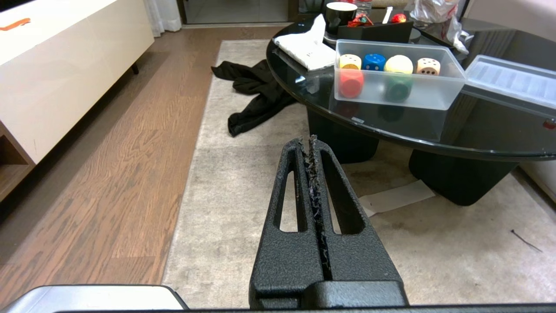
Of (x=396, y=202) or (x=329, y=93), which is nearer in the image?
(x=329, y=93)

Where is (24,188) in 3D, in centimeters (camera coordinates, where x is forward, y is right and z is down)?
(97.5, -89.2, 11.8)

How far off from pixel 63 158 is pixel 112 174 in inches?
9.78

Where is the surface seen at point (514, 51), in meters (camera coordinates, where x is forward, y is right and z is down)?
(0.844, 0.689, -0.306)

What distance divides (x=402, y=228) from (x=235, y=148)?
66.2cm

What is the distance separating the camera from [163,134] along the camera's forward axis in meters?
1.206

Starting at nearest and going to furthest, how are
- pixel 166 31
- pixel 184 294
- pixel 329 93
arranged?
pixel 329 93
pixel 184 294
pixel 166 31

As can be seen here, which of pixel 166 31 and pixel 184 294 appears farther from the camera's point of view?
pixel 166 31

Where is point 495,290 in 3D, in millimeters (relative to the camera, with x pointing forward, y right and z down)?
(722, 544, 346)

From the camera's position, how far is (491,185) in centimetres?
82.5

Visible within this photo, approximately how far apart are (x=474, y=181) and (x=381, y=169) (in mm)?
292

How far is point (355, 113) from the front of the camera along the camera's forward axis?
58.4cm

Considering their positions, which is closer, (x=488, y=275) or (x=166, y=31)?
(x=488, y=275)

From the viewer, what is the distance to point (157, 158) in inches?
43.10

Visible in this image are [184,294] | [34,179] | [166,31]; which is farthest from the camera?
[166,31]

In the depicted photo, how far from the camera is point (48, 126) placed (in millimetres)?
960

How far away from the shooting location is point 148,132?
3.992 ft

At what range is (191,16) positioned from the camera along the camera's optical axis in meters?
2.353

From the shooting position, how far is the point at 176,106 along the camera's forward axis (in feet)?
4.519

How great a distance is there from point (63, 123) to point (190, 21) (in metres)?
1.614

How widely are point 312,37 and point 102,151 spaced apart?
3.029 ft

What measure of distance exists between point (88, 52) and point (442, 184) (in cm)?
142.4

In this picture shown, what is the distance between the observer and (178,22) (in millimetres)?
2159
